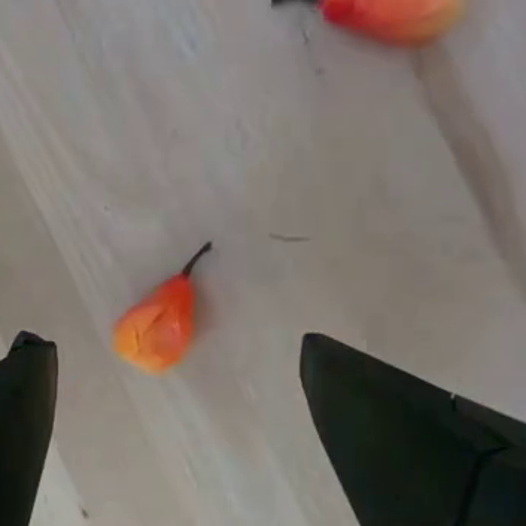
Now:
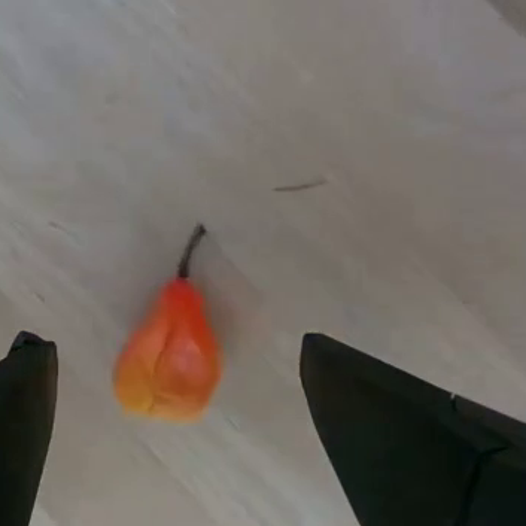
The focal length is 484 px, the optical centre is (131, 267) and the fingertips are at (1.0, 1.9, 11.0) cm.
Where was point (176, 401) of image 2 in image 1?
[152, 357]
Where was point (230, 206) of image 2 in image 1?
[234, 235]
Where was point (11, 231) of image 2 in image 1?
[74, 204]
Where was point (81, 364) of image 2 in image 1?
[95, 311]
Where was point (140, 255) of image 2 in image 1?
[161, 250]
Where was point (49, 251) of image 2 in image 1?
[97, 226]
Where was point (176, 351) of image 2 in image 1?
[162, 326]
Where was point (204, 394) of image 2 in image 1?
[174, 358]
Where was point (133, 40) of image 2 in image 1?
[200, 93]
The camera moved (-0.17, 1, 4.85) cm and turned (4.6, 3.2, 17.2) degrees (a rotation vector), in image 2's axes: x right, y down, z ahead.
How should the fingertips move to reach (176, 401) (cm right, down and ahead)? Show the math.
Same point in image 1: (152, 357)
Lens distortion: small
Without the rotation = (152, 357) rotated by (-4.6, -3.2, -17.2) degrees = (157, 391)
Parallax in x = 157 - 176 = -19 px
Pixels from centre = 157 - 131 = 26 px
Depth = (focal length * move right - pixels from centre * move ahead) / parallax = (484 * (-0.17) - 26 * 4.85) / (-19) = (-82.28 - 126.1) / (-19) = -208.38 / (-19) = 11.0 cm
Right of the camera = (x - centre x) * depth / focal length = (176 - 131) * 11.0 / 484 = 1.0 cm
Down from the camera = (y - centre y) * depth / focal length = (401 - 267) * 11.0 / 484 = 3.0 cm
Offset = (right, down, depth) - fingertips = (1.0, 3.0, 11.0) - (1.0, 1.9, 11.0) = (0.0, 1.1, 0.0) cm
Is that point where the fingertips would close? maybe
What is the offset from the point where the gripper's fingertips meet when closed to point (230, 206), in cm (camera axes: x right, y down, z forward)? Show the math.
Same point in image 1: (234, 235)
Lens distortion: small
Without the rotation = (234, 235) rotated by (-4.6, -3.2, -17.2) degrees = (198, 249)
Parallax in y = 249 - 206 = 43 px
Pixels from centre = 249 - 267 = -18 px
Depth = (focal length * move down - pixels from centre * move ahead) / parallax = (484 * 1 - (-18) * 4.85) / 43 = (484 - (-87.3)) / 43 = 571.3 / 43 = 13.3 cm
Right of the camera = (x - centre x) * depth / focal length = (230 - 131) * 13.3 / 484 = 2.7 cm
Down from the camera = (y - centre y) * depth / focal length = (206 - 267) * 13.3 / 484 = -1.7 cm
Offset = (right, down, depth) - fingertips = (2.7, -1.7, 13.3) - (1.0, 1.9, 11.0) = (1.7, -3.6, 2.3) cm
Is that point where the fingertips would close? no
